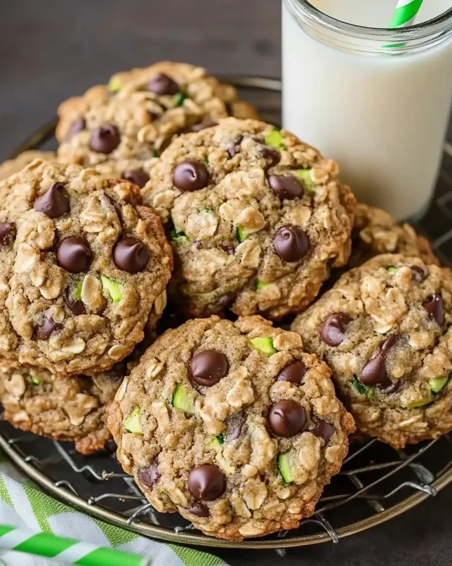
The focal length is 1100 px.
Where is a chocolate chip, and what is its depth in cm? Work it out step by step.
Position in the image: (208, 367)
Opposite edges: (191, 377), (226, 357)
Size in the image = √((226 - 191)² + (377 - 357)²) = 40 px
Actual size ≈ 1.2 cm
Depth = focal length · actual size / size in the image = 1100 · 1.2 / 40 = 33.0 cm
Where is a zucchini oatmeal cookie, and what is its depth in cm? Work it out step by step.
Position in the image: (231, 427)
Opposite edges: (120, 388), (339, 464)
Size in the image = √((339 - 120)² + (464 - 388)²) = 232 px
Actual size ≈ 7.0 cm
Depth = focal length · actual size / size in the image = 1100 · 7.0 / 232 = 33.2 cm
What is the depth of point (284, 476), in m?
0.328
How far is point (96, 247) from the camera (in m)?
0.341
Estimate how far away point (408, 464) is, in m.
0.384
